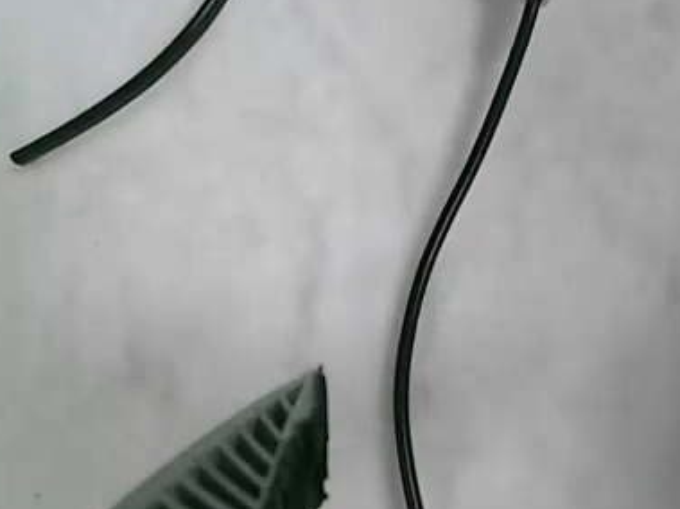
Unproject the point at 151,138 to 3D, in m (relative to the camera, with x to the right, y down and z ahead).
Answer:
(-0.042, -0.026, 0.184)

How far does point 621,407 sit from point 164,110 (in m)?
0.118

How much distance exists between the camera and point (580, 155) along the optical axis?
17.8cm

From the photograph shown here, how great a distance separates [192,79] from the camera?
0.608 ft

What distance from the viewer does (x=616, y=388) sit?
0.167 meters

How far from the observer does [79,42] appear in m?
0.187

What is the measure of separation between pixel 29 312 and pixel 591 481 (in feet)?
0.406

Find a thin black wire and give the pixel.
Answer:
[417,296]

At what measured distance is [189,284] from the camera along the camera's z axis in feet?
0.589

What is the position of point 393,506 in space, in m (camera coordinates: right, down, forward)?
(0.011, 0.051, 0.167)

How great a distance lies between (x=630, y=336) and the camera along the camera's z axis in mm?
170

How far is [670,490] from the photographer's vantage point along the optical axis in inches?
6.37

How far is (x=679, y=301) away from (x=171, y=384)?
10.9cm

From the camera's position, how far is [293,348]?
17.4 cm

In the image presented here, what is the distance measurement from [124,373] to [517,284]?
0.086 m
